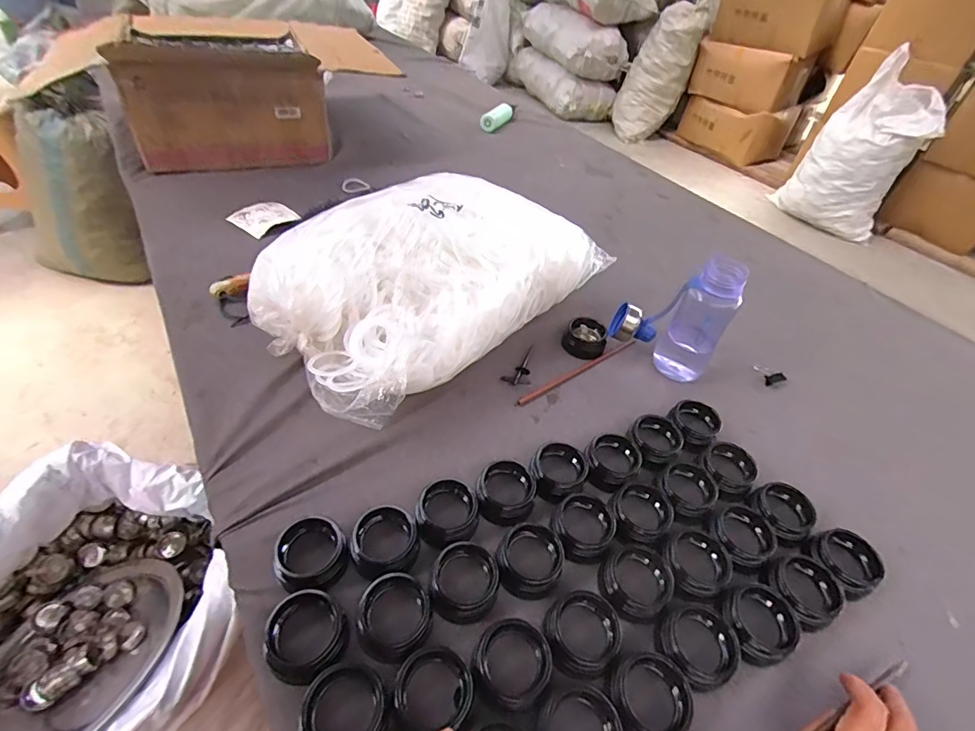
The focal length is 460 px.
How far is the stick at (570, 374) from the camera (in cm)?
67.7
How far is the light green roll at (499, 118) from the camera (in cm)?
140.5
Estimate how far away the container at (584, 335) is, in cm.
70.3
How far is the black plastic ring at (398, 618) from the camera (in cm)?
40.6
